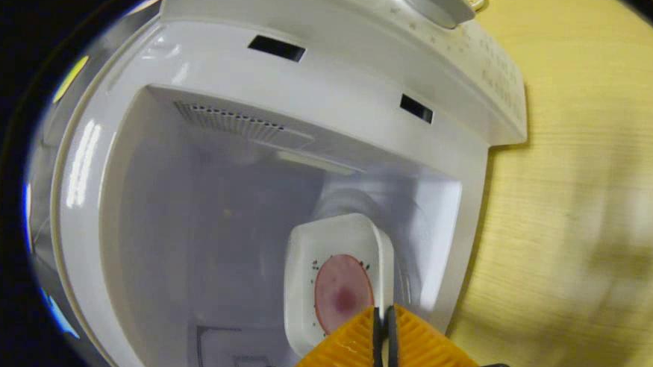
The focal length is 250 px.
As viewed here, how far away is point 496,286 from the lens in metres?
0.124

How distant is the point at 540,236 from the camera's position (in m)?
0.107

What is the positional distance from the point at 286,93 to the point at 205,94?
0.033m

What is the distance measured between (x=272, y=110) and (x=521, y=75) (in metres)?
0.182

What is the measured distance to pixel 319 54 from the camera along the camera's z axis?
95 millimetres

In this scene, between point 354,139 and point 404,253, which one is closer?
point 354,139

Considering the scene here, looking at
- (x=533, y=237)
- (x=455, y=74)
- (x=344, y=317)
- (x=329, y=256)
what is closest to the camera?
(x=455, y=74)

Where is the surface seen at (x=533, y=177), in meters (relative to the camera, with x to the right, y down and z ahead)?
(0.144, -0.011, 0.123)

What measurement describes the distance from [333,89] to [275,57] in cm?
3.1

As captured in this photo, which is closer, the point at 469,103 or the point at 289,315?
the point at 469,103

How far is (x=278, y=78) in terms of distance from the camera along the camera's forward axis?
0.089 meters

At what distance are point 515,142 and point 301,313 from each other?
0.838 feet

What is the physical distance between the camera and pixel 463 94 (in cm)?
10.1

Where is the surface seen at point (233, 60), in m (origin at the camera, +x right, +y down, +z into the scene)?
(-0.041, -0.057, 0.081)

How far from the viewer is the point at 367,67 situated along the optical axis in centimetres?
10.3

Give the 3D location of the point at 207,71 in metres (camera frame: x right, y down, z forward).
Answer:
(-0.050, -0.052, 0.077)

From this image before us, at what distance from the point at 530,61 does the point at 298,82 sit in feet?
0.702

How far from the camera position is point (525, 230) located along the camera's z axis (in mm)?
119

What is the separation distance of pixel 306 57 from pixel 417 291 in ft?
0.553

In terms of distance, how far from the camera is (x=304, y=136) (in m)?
0.119

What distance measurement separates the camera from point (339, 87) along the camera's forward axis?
0.328 feet

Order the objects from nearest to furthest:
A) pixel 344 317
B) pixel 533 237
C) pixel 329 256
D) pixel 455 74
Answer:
pixel 455 74
pixel 533 237
pixel 344 317
pixel 329 256
